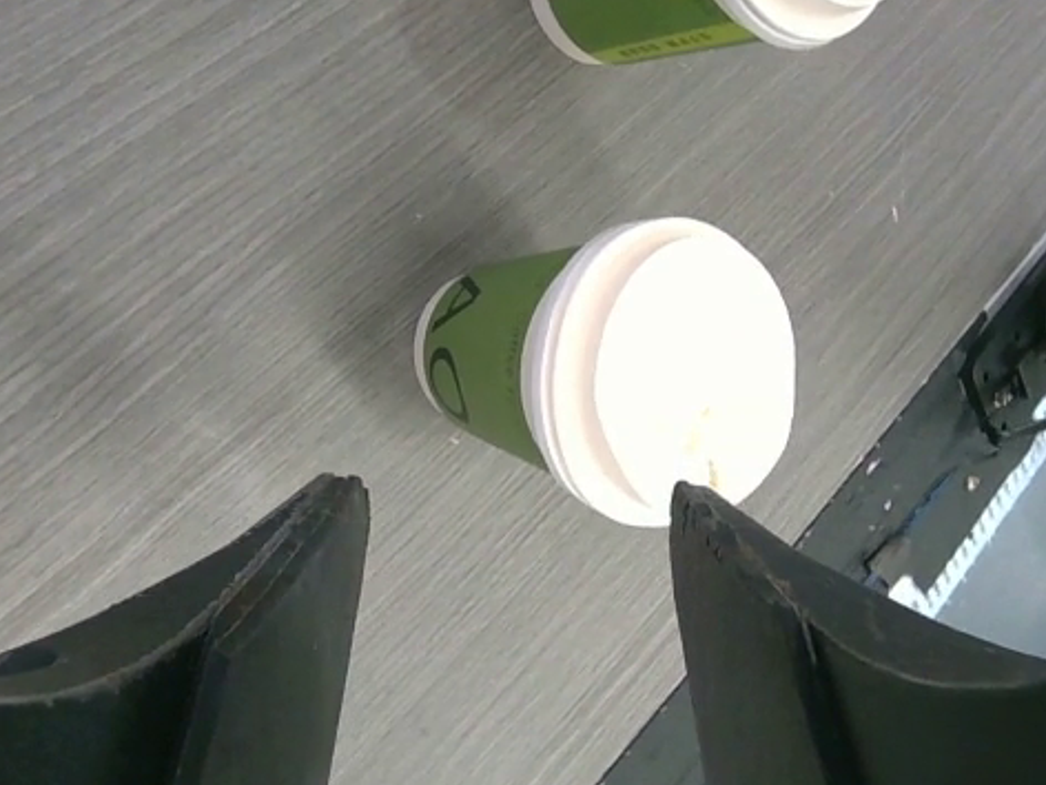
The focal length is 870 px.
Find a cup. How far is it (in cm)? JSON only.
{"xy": [623, 360], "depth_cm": 22.3}
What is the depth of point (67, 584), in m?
0.27
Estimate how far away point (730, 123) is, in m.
0.40
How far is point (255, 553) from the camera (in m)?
0.10
